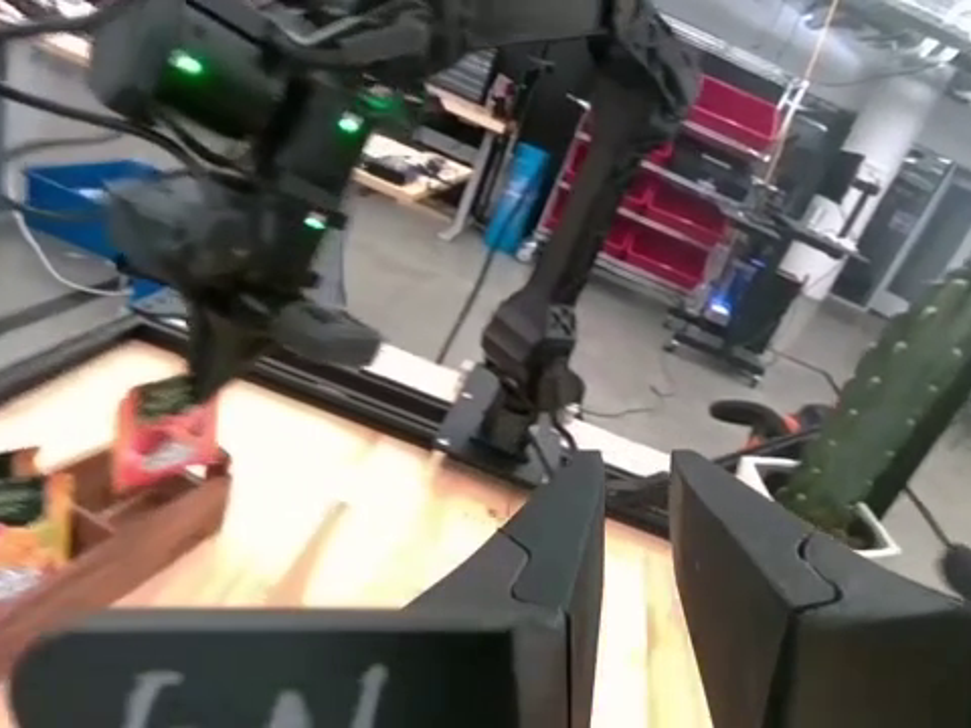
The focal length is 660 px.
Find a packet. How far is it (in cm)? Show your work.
Location: (166, 443)
Opposite edges: (113, 443), (215, 418)
Size in the image = sqrt((215 - 113)**2 + (443 - 418)**2) = 105 px
Actual size ~ 6.0 cm
Distance = focal length * actual size / size in the image = 660 * 6.0 / 105 = 37.7 cm
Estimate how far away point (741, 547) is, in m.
0.07
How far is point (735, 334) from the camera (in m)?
4.19
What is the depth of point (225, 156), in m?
0.34
